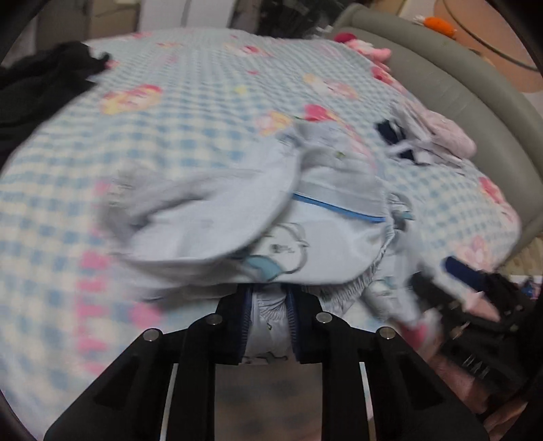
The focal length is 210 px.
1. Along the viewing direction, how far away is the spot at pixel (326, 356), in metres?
0.060 metres
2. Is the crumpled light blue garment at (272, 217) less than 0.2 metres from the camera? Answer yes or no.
yes
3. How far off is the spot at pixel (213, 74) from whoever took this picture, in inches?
13.5 inches
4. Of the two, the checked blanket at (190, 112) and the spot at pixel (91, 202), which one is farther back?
the checked blanket at (190, 112)
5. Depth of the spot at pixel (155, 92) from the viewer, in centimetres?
24.6 centimetres
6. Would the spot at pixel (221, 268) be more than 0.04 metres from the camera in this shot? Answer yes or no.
yes
